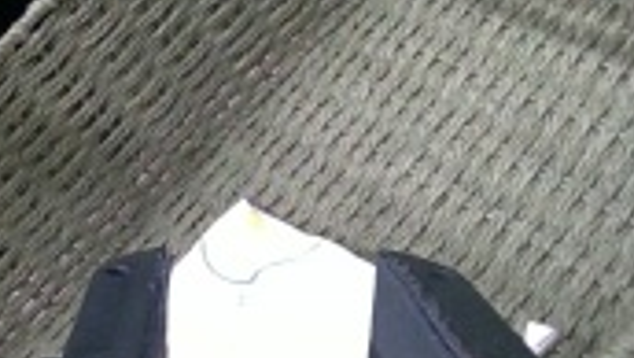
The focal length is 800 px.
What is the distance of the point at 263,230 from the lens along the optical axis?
1.084 feet

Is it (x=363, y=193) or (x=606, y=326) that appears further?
(x=363, y=193)

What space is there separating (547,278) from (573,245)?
1.5 centimetres

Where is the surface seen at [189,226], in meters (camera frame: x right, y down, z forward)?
(-0.061, 0.023, 0.375)

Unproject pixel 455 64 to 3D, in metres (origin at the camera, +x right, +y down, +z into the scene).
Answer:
(0.058, -0.049, 0.371)

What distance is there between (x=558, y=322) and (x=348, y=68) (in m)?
0.166

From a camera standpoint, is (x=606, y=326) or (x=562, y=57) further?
(x=562, y=57)

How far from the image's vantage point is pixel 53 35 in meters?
0.323

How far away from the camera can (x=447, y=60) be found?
37.4 cm

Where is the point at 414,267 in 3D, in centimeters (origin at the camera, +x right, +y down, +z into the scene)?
(1.2, 1.1, 10.0)

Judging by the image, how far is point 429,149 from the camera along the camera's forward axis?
1.146 ft

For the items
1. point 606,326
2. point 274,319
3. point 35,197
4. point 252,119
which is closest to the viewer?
point 606,326

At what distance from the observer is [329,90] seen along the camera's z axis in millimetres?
393

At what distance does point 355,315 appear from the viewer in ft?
0.945

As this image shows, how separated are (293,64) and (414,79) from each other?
66 mm

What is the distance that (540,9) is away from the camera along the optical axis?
372mm

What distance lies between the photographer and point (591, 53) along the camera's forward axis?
1.135 feet

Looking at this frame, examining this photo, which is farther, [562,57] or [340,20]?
[340,20]

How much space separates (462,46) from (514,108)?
0.046 metres

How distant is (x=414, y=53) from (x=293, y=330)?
0.501ft

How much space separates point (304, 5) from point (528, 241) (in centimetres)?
16.8

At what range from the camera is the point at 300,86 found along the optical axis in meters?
0.403

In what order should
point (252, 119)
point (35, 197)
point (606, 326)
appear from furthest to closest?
point (252, 119)
point (35, 197)
point (606, 326)
